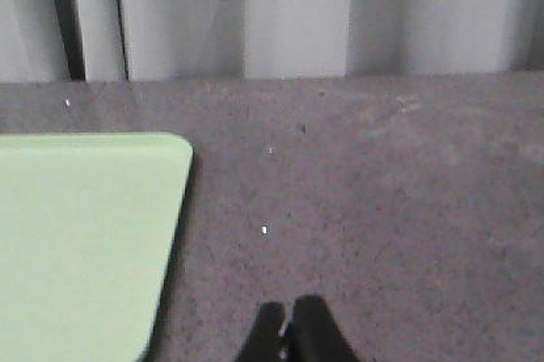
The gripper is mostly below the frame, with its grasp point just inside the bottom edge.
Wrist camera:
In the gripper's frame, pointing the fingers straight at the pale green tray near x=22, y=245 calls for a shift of 18.8 centimetres left and 13.4 centimetres down.
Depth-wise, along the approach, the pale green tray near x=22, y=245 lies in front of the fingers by 30.2 centimetres.
